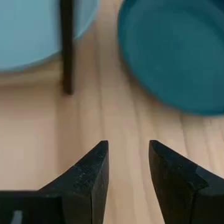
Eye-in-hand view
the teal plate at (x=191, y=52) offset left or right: right by 99 millimeters
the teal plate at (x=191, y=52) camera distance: 277 millimeters
